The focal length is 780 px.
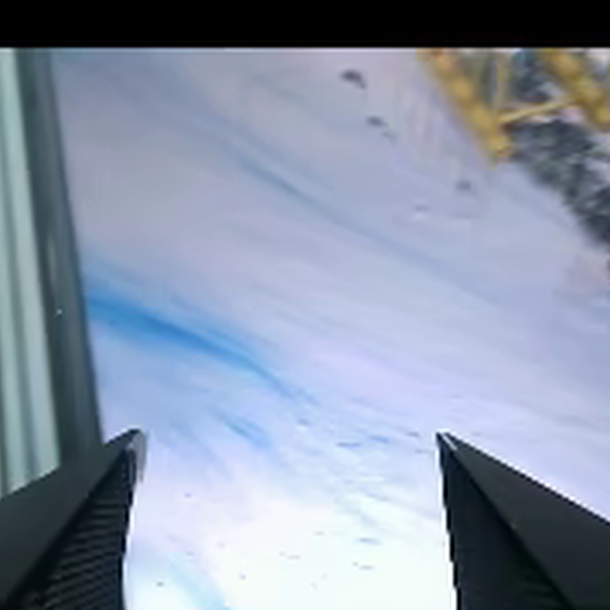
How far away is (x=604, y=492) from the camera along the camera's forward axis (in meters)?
0.496

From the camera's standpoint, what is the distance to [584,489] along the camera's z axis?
0.499 m

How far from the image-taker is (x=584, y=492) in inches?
19.59

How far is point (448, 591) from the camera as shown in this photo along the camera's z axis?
46.5cm

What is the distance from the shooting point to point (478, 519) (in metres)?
0.174
